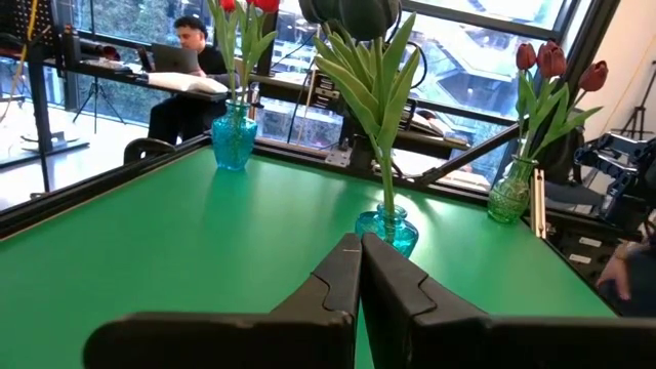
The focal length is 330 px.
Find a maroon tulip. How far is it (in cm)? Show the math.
Location: (551, 62)
Edge pixels: (545, 44), (556, 75)
Span in pixels = sqrt((556 - 545)^2 + (75 - 44)^2) = 33 px
Actual span ≈ 5.7 cm
Distance from the camera = focal length * actual span / span in pixels = 330 * 5.7 / 33 = 57.0 cm
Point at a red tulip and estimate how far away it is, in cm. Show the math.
Location: (592, 78)
Edge pixels: (587, 90), (602, 60)
Span in pixels = sqrt((602 - 587)^2 + (90 - 60)^2) = 34 px
Actual span ≈ 5.6 cm
Distance from the camera = focal length * actual span / span in pixels = 330 * 5.6 / 34 = 54.4 cm
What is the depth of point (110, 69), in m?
2.04
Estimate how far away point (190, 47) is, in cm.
248.4
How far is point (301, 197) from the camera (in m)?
0.61
